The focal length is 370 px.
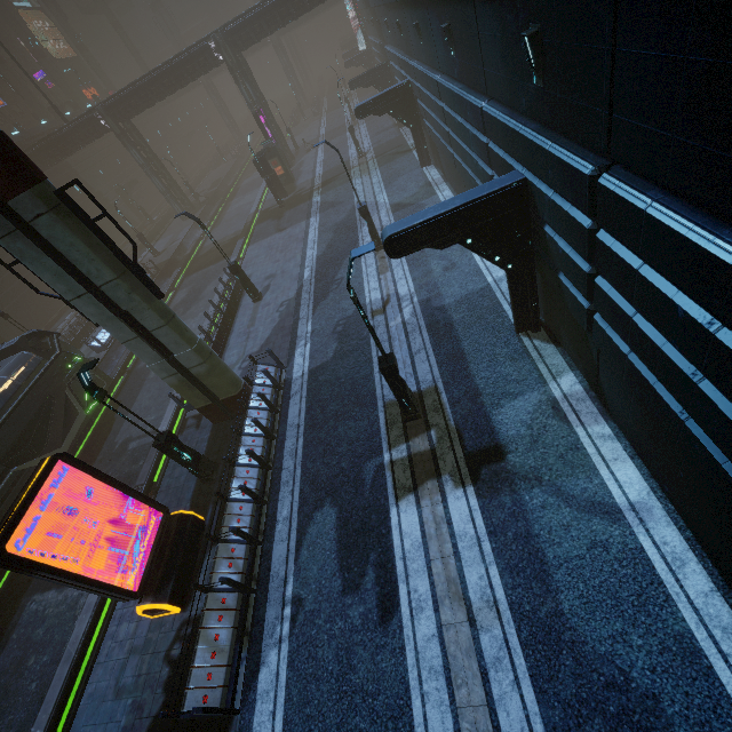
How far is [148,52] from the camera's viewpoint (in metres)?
78.7

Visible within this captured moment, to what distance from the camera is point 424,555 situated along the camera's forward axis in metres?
8.60

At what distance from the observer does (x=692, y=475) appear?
6.22 meters

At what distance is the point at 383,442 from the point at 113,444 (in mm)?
15877

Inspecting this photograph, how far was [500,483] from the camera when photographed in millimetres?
8992

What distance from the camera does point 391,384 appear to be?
10.1m

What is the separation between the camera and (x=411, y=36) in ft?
57.8

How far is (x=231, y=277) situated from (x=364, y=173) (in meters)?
13.8

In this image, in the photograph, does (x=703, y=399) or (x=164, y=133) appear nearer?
(x=703, y=399)

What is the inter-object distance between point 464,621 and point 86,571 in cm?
1442

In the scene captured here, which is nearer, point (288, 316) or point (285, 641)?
point (285, 641)

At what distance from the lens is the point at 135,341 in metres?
11.8

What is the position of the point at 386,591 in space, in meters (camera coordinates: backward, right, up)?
(-8.38, 0.46, -5.17)

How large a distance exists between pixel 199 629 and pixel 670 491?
10.8 metres

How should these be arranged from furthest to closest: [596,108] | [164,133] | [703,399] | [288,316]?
1. [164,133]
2. [288,316]
3. [596,108]
4. [703,399]

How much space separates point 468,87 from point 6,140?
12357 millimetres

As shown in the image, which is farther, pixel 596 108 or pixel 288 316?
pixel 288 316

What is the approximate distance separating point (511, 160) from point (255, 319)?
14481 millimetres

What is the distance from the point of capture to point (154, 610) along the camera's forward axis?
32.2 feet

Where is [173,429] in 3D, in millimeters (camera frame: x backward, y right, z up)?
(-17391, -9157, -3016)

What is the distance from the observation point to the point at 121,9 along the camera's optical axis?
2943 inches

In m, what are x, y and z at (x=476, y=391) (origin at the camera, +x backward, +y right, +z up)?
(-11.05, 3.33, -0.78)

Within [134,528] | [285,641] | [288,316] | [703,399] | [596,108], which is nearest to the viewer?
[703,399]
